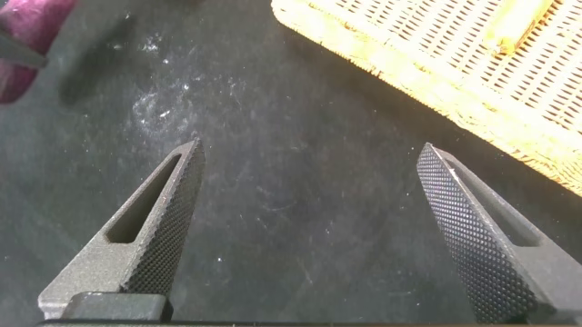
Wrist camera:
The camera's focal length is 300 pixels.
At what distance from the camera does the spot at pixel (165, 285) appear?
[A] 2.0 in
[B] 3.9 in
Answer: B
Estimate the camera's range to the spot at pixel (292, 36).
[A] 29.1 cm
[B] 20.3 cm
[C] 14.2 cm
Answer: A
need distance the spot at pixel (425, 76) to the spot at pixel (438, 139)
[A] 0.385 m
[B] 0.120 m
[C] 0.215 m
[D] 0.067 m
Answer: D
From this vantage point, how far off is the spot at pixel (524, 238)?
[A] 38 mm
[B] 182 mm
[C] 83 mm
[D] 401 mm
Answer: C
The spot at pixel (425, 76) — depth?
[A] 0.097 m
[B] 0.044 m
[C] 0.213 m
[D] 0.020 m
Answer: C
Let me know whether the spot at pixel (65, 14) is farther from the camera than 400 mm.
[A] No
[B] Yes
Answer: A
